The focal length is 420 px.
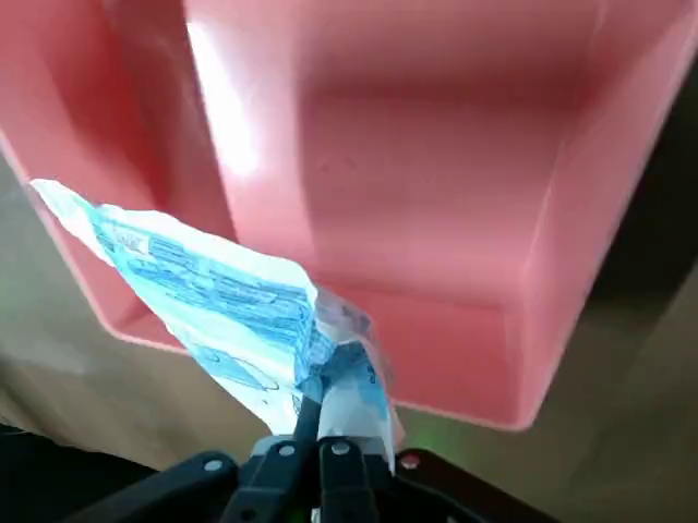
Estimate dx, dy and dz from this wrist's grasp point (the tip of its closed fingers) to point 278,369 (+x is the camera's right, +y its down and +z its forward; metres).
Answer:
(-0.019, -0.014, 0.007)

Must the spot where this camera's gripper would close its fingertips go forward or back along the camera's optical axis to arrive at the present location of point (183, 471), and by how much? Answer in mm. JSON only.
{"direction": "back", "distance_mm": 55}

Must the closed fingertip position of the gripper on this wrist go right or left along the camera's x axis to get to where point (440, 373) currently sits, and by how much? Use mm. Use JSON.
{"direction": "right", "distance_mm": 71}

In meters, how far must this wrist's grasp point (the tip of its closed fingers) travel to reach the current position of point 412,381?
0.146

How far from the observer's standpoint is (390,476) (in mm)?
102

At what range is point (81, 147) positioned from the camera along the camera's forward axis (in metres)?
0.274

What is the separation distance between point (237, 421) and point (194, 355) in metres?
0.477

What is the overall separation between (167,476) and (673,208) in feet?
0.985

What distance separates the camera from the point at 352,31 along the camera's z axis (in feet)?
0.800

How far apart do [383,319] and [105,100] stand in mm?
250

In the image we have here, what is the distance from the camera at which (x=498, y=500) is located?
88 mm

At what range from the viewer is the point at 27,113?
24.1 centimetres

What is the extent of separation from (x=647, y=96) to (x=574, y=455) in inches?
15.49

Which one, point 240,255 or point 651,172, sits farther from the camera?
point 651,172

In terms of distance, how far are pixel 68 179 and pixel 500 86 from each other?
27.4 centimetres

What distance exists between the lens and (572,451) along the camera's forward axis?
0.426 m

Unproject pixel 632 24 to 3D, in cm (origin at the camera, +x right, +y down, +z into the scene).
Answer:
(12.2, -10.4, 18.2)

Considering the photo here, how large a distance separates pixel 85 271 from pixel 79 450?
83.2 centimetres

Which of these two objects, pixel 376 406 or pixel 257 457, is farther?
pixel 376 406

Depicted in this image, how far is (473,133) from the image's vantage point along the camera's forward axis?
10.25 inches

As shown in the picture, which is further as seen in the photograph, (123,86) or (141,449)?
(141,449)

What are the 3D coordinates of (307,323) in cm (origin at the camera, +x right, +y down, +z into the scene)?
(-1.5, 2.1, 15.0)

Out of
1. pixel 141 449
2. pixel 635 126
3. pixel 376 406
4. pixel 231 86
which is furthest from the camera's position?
pixel 141 449

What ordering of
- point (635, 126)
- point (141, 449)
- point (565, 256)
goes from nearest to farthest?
point (635, 126) < point (565, 256) < point (141, 449)

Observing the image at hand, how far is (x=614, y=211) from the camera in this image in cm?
17.7

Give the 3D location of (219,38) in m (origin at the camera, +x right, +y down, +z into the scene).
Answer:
(-0.084, -0.144, 0.269)

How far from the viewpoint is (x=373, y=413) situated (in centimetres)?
13.0
